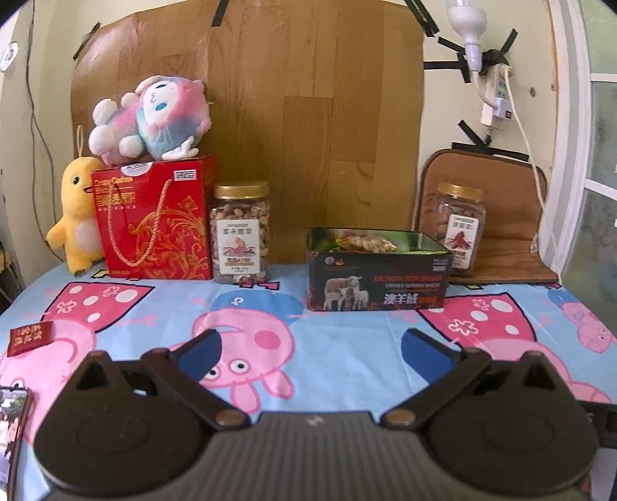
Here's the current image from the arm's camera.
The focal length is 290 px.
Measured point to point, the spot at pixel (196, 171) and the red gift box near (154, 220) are 10.1 centimetres apart.
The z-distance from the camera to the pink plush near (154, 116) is 33.8 centimetres.
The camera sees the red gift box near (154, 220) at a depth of 38.4 centimetres.
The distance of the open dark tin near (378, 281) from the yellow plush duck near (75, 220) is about 52.1 centimetres.
